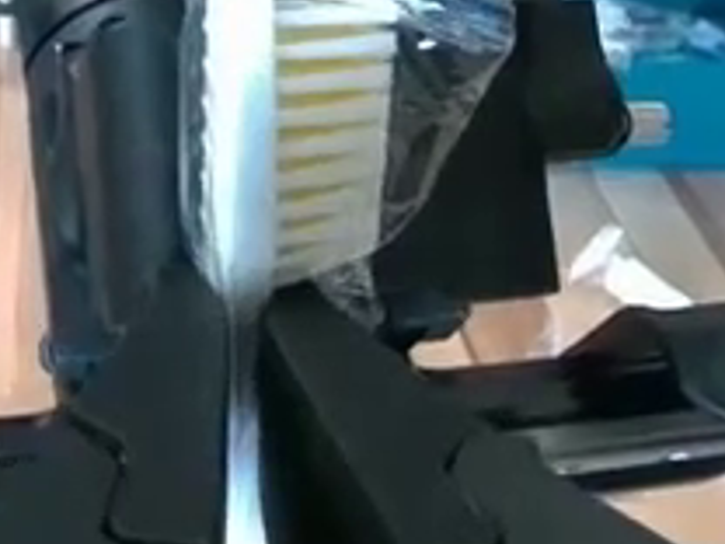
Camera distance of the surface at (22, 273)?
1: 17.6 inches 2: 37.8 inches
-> 1
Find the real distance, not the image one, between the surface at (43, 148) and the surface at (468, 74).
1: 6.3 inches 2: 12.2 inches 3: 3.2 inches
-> 3
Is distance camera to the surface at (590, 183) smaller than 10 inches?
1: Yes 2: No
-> 2
